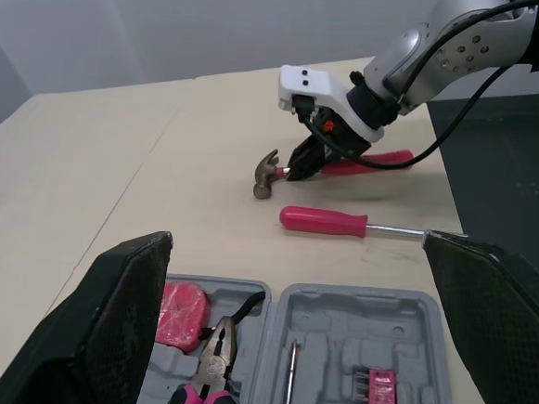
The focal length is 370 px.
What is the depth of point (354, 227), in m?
0.341
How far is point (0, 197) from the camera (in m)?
0.526
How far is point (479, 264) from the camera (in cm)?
7.5
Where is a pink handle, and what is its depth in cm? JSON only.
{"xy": [296, 218], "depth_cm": 35.6}
